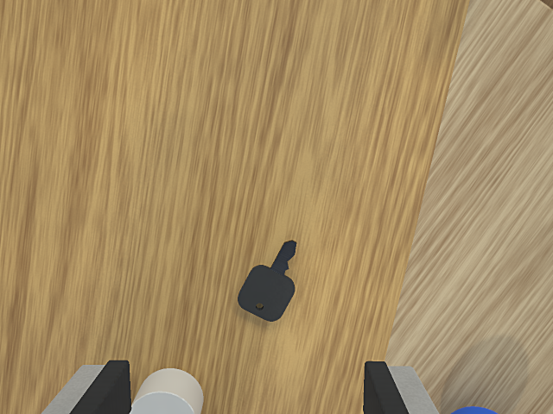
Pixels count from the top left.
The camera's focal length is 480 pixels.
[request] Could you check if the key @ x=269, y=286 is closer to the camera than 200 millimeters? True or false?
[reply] False.
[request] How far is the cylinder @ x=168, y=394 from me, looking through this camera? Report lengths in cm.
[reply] I'd say 23.7 centimeters.
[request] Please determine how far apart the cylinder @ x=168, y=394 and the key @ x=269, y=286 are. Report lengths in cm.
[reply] approx 7.2 centimeters
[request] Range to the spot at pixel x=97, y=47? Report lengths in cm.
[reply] I'd say 23.5 centimeters.
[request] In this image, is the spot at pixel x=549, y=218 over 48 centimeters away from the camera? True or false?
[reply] False.
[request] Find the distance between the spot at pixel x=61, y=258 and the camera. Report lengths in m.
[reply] I'd say 0.251 meters.
